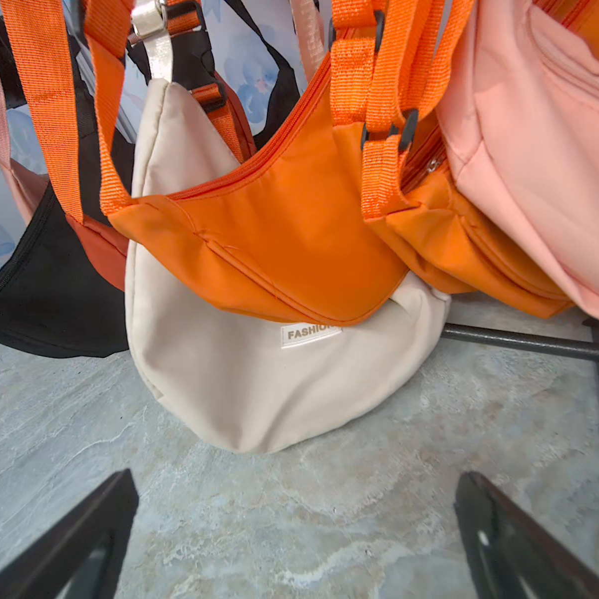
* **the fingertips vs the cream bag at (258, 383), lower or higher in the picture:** lower
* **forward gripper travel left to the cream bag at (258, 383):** 143 mm
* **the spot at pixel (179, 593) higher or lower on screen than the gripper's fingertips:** lower
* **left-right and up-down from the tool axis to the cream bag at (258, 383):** 36 mm to the left; 82 mm down
